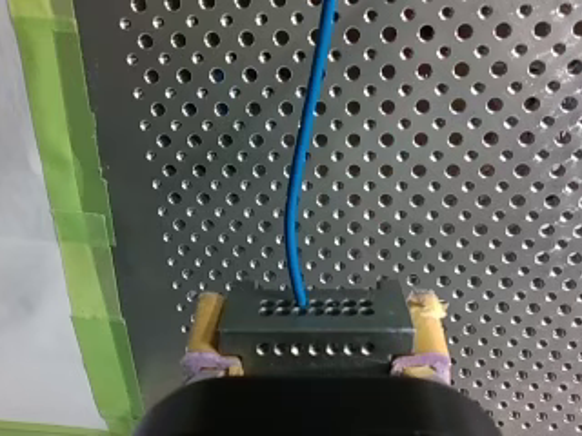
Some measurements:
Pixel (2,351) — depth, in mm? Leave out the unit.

460

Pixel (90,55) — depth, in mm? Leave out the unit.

332

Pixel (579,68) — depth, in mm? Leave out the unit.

295

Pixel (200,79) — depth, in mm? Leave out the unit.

327

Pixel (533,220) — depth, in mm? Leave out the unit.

336

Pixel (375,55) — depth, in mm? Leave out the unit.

308

